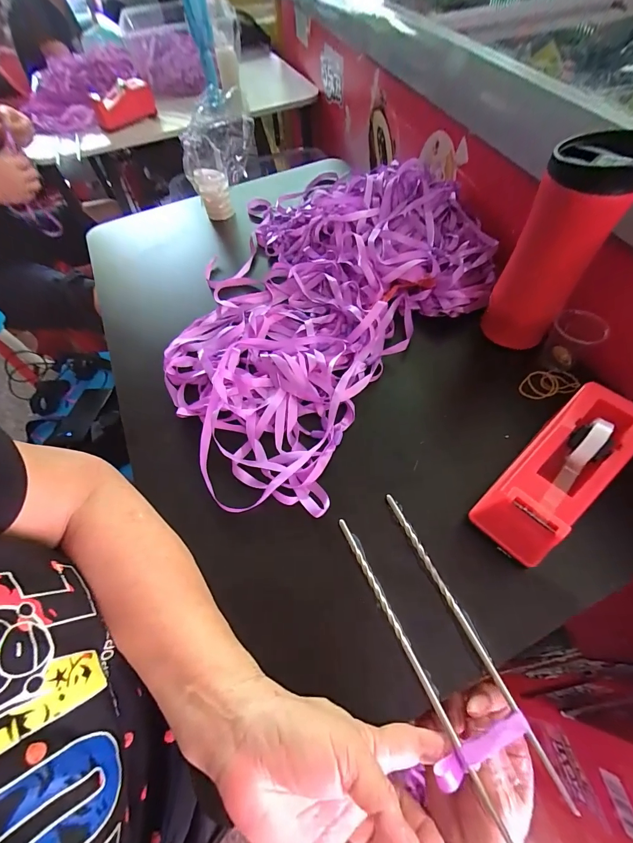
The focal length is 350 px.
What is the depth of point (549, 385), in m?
0.376
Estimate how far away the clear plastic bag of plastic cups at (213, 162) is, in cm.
54.2
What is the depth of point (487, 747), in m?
0.225
